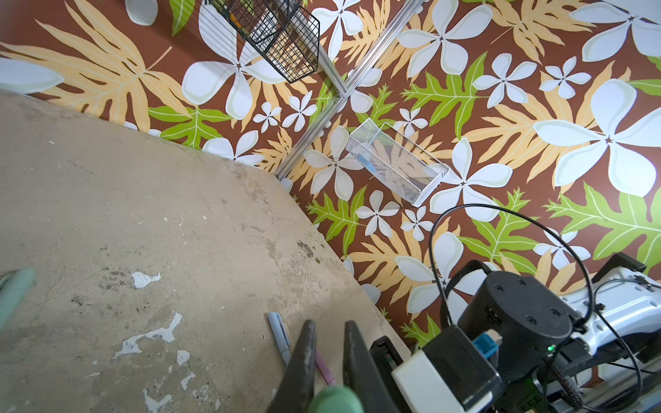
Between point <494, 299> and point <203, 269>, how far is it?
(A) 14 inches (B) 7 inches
A
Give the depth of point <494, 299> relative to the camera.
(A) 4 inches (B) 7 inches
B
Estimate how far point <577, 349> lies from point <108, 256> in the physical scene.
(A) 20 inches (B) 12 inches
A
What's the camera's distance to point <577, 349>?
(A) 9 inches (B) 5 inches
A
